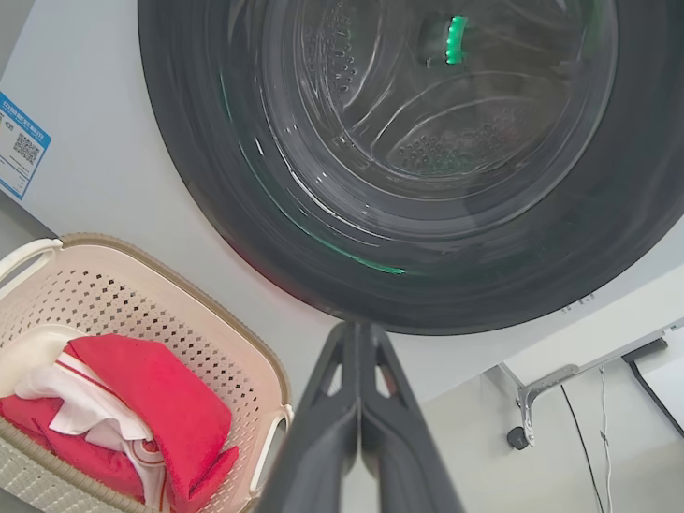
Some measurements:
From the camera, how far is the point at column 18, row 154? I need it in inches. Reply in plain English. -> The distance between the lens and the point at column 18, row 154 is 18.0 inches.
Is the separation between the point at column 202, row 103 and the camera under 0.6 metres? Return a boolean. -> True
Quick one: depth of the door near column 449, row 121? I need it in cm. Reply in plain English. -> In this image, the depth of the door near column 449, row 121 is roughly 37.3 centimetres.
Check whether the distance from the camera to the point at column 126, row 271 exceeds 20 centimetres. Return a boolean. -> True
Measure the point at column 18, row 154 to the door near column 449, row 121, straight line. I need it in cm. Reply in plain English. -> The 3D distance between the point at column 18, row 154 and the door near column 449, row 121 comes to 40.8 centimetres.
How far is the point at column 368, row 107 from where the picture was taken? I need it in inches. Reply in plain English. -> The point at column 368, row 107 is at a depth of 15.0 inches.
